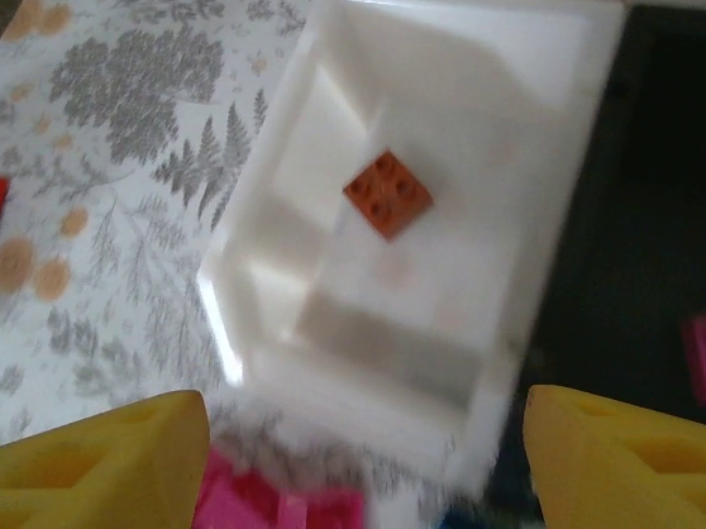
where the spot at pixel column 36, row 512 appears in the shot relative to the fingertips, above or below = below
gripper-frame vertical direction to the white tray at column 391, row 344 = down
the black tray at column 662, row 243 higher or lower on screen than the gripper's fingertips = higher
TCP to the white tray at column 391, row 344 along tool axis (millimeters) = 122
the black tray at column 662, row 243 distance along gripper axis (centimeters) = 11.8
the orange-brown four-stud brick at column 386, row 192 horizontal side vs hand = right
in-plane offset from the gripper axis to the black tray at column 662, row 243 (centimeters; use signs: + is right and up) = [13.1, -2.5]
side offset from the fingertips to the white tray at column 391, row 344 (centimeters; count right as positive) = 1.5
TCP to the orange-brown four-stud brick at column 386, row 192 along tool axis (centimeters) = 15.3
